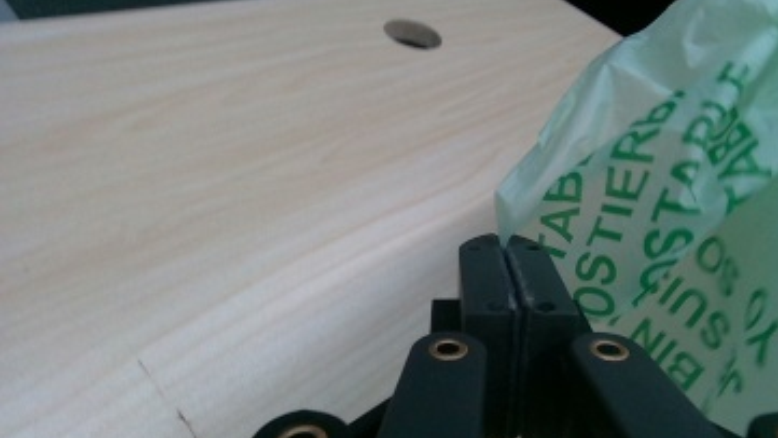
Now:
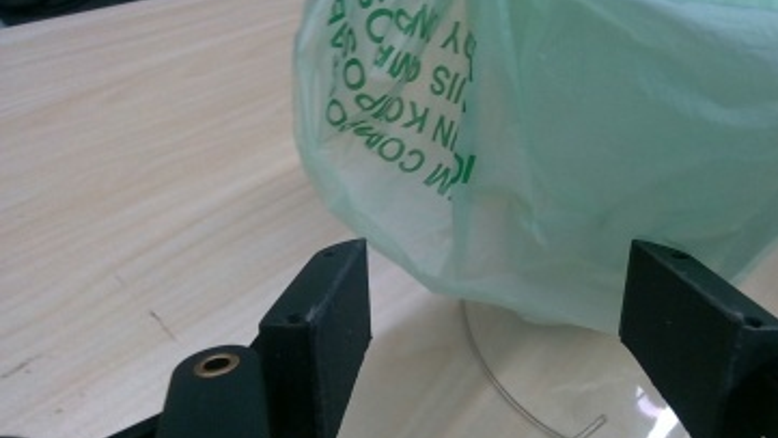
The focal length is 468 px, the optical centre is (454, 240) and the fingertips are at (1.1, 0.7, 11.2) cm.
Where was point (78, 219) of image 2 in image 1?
[95, 278]
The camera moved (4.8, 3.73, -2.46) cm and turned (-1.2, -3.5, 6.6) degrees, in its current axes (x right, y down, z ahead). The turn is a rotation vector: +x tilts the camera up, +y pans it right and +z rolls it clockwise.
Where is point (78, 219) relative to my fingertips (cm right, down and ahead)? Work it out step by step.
Same point in image 1: (95, 278)
Lens distortion: small
Without the rotation = (95, 278) rotated by (1.2, 3.5, -6.6) degrees = (145, 304)
Shift in y = 304 − 219 = 85 px
Pixels from centre = 304 − 240 = 64 px
Depth = (focal length × move down − pixels from centre × move ahead) ÷ shift = (468 × 3.73 − 64 × (-2.46)) ÷ 85 = (1745.64 − (-157.44)) ÷ 85 = 1903.08 ÷ 85 = 22.4 cm
Right of the camera ≈ -18.2 cm
Down from the camera ≈ -1.1 cm
From the fingertips = (right, down, depth) − fingertips = (-18.2, -1.1, 22.4) − (1.1, 0.7, 11.2) = (-19.3, -1.8, 11.2) cm
Between the fingers? no
